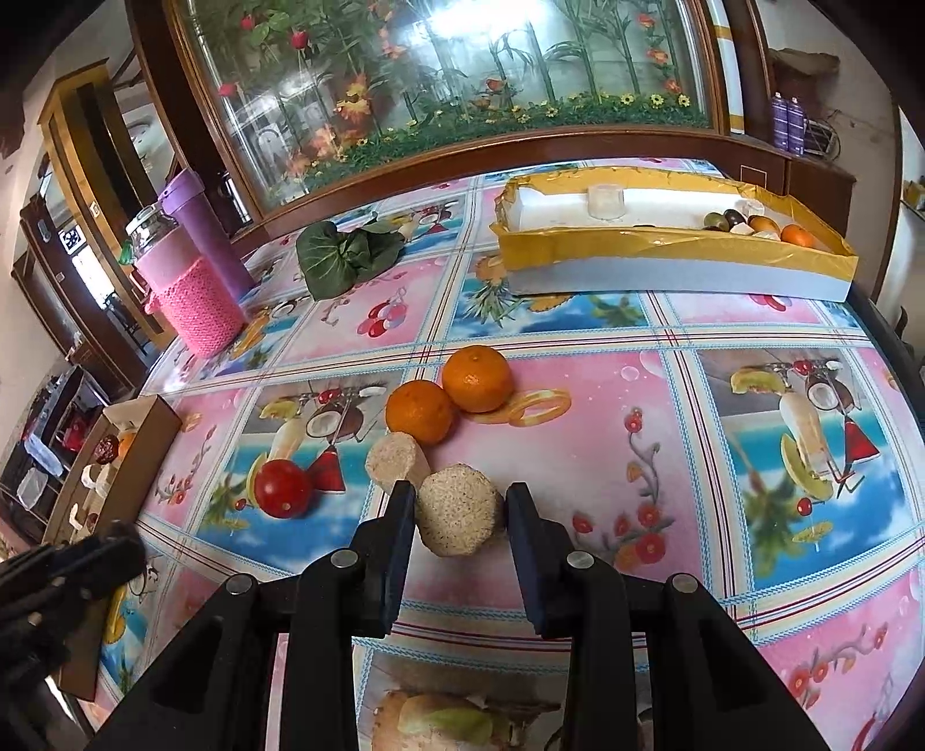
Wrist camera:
I'm curious how wide the orange at pixel (477, 374) is. Use a full sentence.
=> From the image, the width of the orange at pixel (477, 374) is estimated at 0.031 metres.
Tell me the distance between the camera and the purple bottle at pixel (184, 199). Use a full sentence.
=> The z-distance from the camera to the purple bottle at pixel (184, 199) is 0.313 metres.
Tell me which of the orange at pixel (477, 374) and the yellow-rimmed white box at pixel (554, 246) sits nearer to the lens. Use a full sentence.
=> Comparing the orange at pixel (477, 374) and the yellow-rimmed white box at pixel (554, 246), the smaller distance from the camera belongs to the orange.
